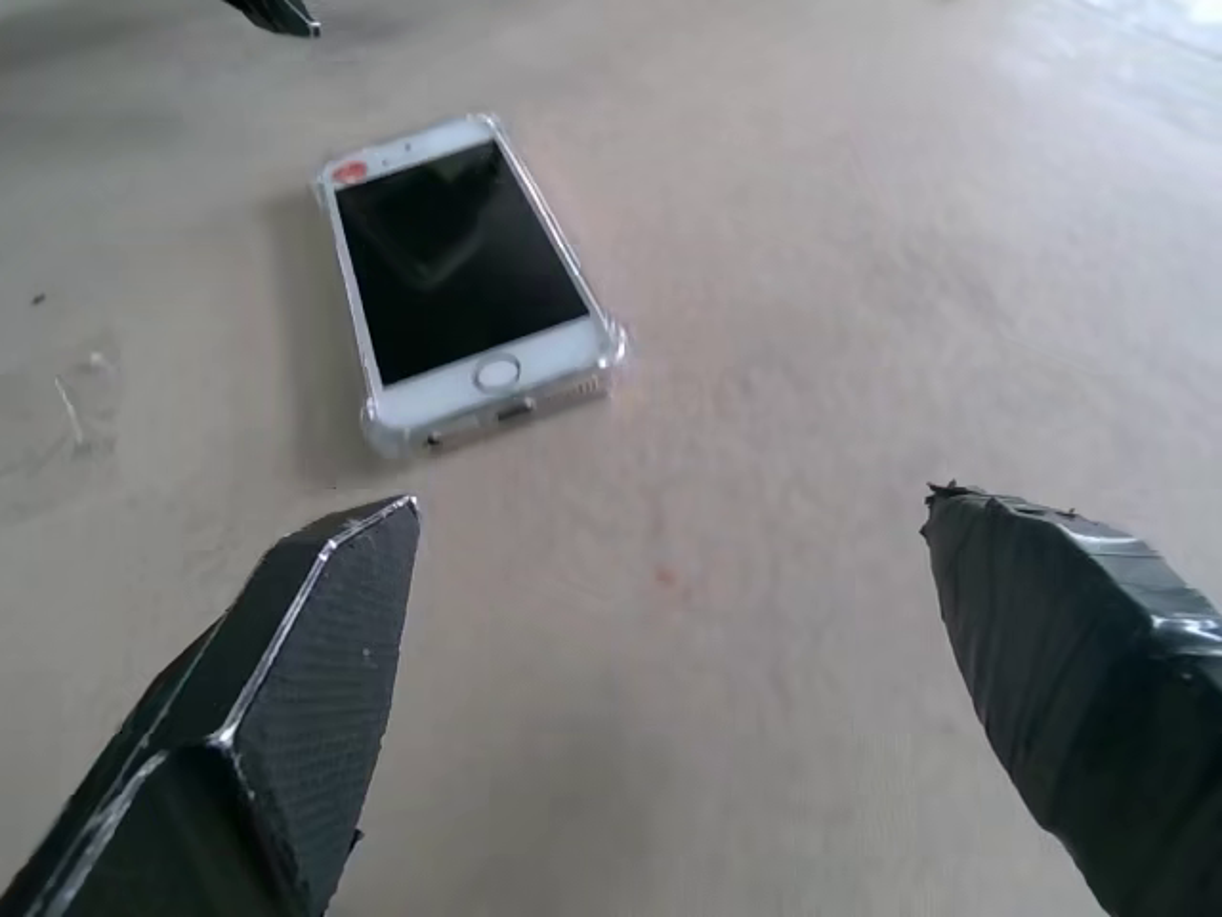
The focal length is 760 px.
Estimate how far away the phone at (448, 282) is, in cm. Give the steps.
Physical size ~ 6.0 cm
Endpoints: (352, 315), (567, 243)
Size in pixels = sqrt((567 - 352)**2 + (315 - 243)**2) = 227 px
Distance from the camera = focal length * physical size / size in pixels = 760 * 6.0 / 227 = 20.1 cm
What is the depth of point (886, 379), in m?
0.169
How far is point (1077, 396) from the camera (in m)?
0.159
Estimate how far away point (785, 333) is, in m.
0.181
